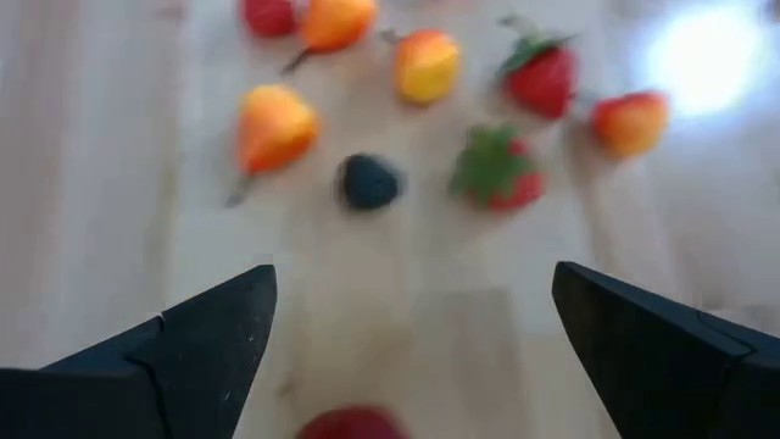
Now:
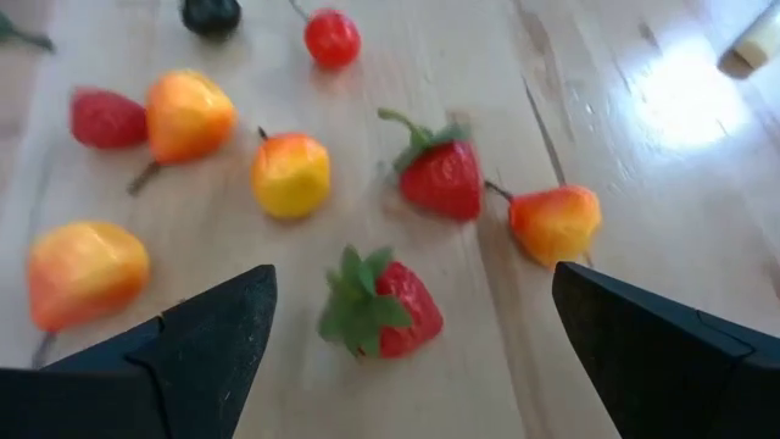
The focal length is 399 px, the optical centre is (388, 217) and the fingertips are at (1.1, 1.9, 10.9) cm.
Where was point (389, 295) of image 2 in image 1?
[513, 160]
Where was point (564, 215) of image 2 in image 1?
[641, 114]
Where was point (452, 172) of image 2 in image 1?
[553, 73]
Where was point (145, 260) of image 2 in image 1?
[313, 124]
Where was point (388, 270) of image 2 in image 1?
[511, 142]
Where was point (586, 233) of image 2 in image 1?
[657, 130]
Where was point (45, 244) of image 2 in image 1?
[251, 101]
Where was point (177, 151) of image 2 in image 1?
[328, 40]
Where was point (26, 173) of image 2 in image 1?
[198, 53]
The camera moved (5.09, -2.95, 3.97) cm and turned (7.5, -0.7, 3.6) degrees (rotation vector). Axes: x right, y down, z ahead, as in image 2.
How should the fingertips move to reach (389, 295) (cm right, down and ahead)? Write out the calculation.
Same point in image 1: (513, 160)
Lens distortion: small
With the camera's turn undone = (513, 160) rotated by (-7.5, 0.7, -3.6) degrees = (515, 205)
Parallax in x = 515 − 389 = 126 px
Pixels from centre = 515 − 388 = 127 px
Depth = (focal length × move right − pixels from centre × move ahead) / parallax = (399 × 5.09 − 127 × 3.97) / 126 = (2030.91 − 504.19) / 126 = 1526.72 / 126 = 12.1 cm
Right of the camera = (x − centre x) × depth / focal length = (389 − 388) × 12.1 / 399 = 0.0 cm
Down from the camera = (y − centre y) × depth / focal length = (295 − 217) × 12.1 / 399 = 2.4 cm
Offset = (right, down, depth) − fingertips = (0.0, 2.4, 12.1) − (1.1, 1.9, 10.9) = (-1.1, 0.5, 1.2) cm
Is that point where the fingertips would close? maybe
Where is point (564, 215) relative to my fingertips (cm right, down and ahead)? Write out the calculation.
Same point in image 1: (641, 114)
Lens distortion: small
With the camera's turn undone = (641, 114) rotated by (-7.5, 0.7, -3.6) degrees = (636, 152)
Parallax in x = 636 − 564 = 72 px
Pixels from centre = 636 − 388 = 248 px
Depth = (focal length × move right − pixels from centre × move ahead) / parallax = (399 × 5.09 − 248 × 3.97) / 72 = (2030.91 − 984.56) / 72 = 1046.35 / 72 = 14.5 cm
Right of the camera = (x − centre x) × depth / focal length = (564 − 388) × 14.5 / 399 = 6.4 cm
Down from the camera = (y − centre y) × depth / focal length = (215 − 217) × 14.5 / 399 = -0.1 cm
Offset = (right, down, depth) − fingertips = (6.4, -0.1, 14.5) − (1.1, 1.9, 10.9) = (5.3, -2.0, 3.6) cm
Is that point where the fingertips would close? no
